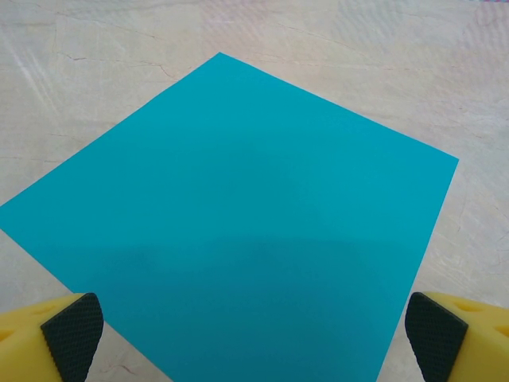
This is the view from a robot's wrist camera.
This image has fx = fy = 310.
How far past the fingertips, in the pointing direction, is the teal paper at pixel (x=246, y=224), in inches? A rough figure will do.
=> 3
